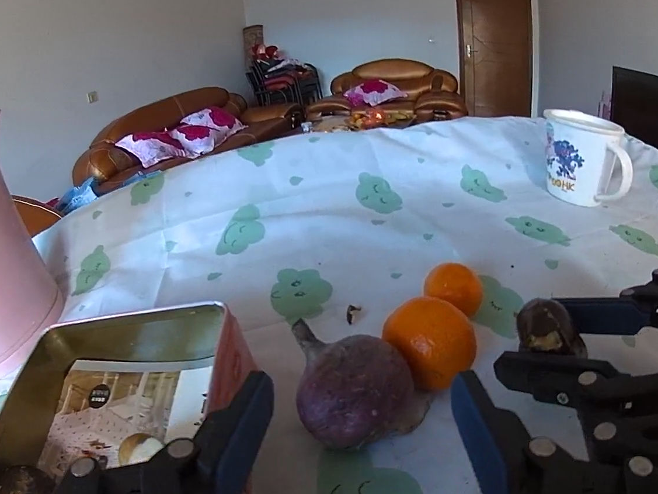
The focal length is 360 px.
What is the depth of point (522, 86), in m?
3.397
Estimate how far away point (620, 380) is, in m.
0.091
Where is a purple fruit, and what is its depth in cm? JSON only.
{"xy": [357, 394], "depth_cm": 12.9}
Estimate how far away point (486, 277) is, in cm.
24.5
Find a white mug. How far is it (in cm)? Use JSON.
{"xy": [583, 144], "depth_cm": 29.6}
